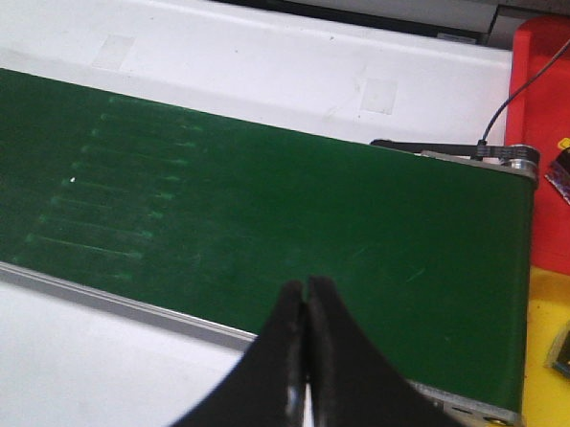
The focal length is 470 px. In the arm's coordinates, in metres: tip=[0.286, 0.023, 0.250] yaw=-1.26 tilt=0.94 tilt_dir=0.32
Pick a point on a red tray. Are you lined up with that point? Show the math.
Red tray: pixel (564, 141)
Going straight down, the gripper lands at: (322, 415)
Offset right in the picture ≈ 0.197 m
Offset up in the picture ≈ 0.194 m
Picture right, in the arm's axes = (cos(yaw), sin(yaw)) = (cos(-1.26), sin(-1.26)) = (0.306, -0.952)
Picture up, in the arm's axes = (-sin(yaw), cos(yaw)) = (0.952, 0.306)
Move = offset right * picture right + offset up * picture up = 0.197 * (0.306, -0.952) + 0.194 * (0.952, 0.306) = (0.245, -0.128) m
New position = tip + move = (0.286, 0.023) + (0.245, -0.128) = (0.531, -0.105) m
Length of the move = sqrt(0.245^2 + (-0.128)^2) = 0.276 m
Lined up (within 0.02 m)? 0.276 >= 0.02, so no
